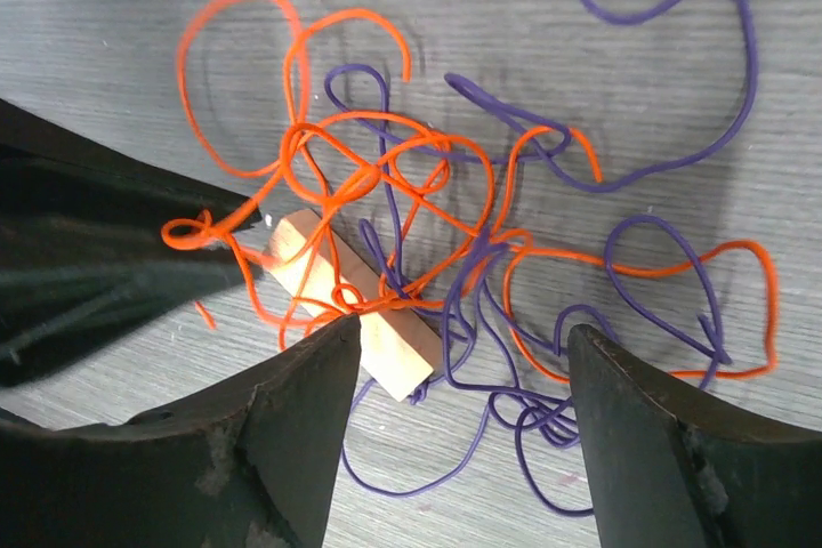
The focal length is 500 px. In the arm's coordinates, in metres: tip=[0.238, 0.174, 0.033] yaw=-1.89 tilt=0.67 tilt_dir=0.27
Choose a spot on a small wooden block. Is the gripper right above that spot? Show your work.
Small wooden block: at (400, 341)
Where the gripper would land: (488, 305)
Offset right in the image ≈ -0.026 m
Offset up in the image ≈ -0.013 m
Image right, in the arm's axes = (cos(yaw), sin(yaw)) = (cos(-1.89), sin(-1.89)) = (-0.314, -0.949)
Image up, in the arm's axes = (-sin(yaw), cos(yaw)) = (0.949, -0.314)
Move = offset right · image right + offset up · image up = -0.026 · (-0.314, -0.949) + (-0.013) · (0.949, -0.314) = (-0.004, 0.029) m
New position = tip + move = (0.238, 0.174) + (-0.004, 0.029) = (0.234, 0.203) m
Distance to move = √((-0.004)² + 0.029²) = 0.029 m
Lined up (within 0.02 m)? 0.029 ≥ 0.02, so no
